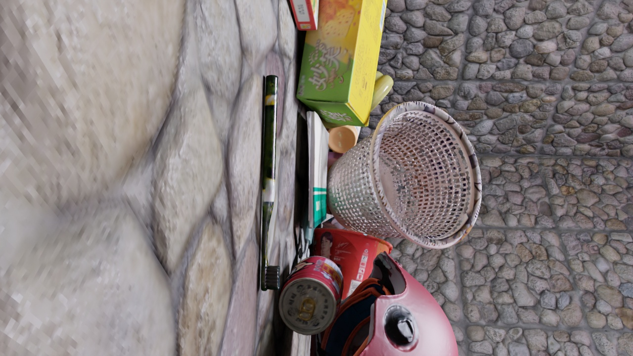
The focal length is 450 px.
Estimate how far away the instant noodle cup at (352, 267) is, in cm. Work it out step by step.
Edge pixels: (341, 297), (392, 247)
Actual span across the view ≈ 11.9 cm
Span in pixels = √((392 − 341)² + (297 − 247)²) = 71 px
Distance from the camera = focal length × actual span ÷ span in pixels = 450 × 11.9 ÷ 71 = 75.4 cm
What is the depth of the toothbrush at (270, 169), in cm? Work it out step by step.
Edge pixels: (269, 75), (269, 289)
Actual span across the view ≈ 18.3 cm
Span in pixels = 289 − 75 = 214 px
Distance from the camera = focal length × actual span ÷ span in pixels = 450 × 18.3 ÷ 214 = 38.5 cm
